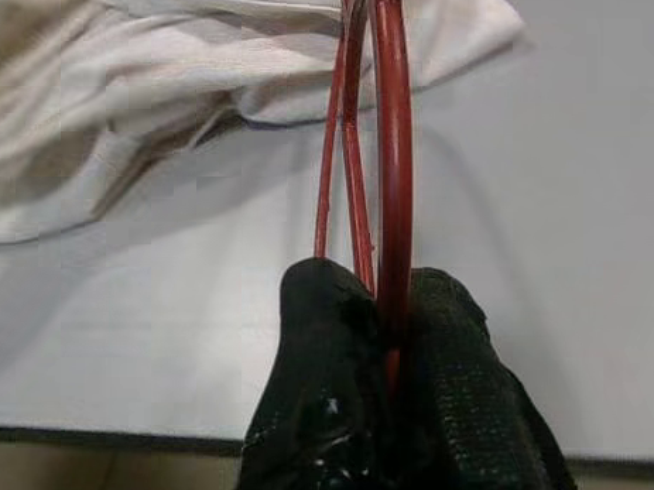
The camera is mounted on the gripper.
Need depth of point (245, 85) from the camera. (Unit: m)
Approx. 0.240 m

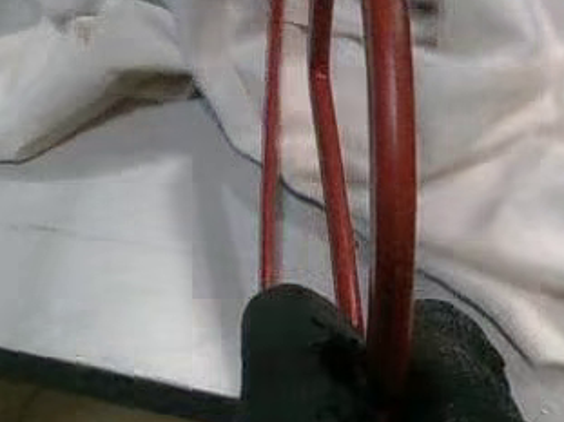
Need depth of point (477, 308) from the camera. (Unit: m)
Approx. 0.185 m

